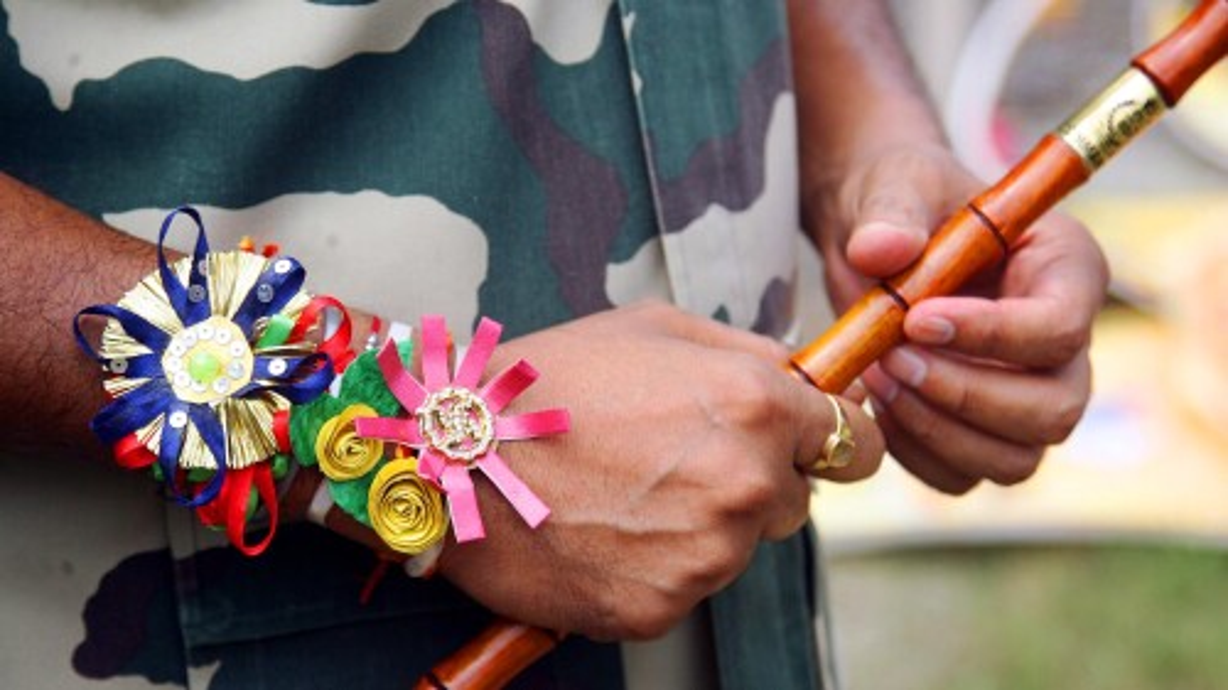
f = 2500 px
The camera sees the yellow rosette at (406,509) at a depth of 67.5 cm.
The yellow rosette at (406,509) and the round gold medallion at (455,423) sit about 2.7 cm from each other.
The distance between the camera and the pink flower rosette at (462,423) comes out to 68.0 cm.
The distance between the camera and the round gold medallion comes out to 67.9 cm.
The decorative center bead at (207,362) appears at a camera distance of 67.0 cm.
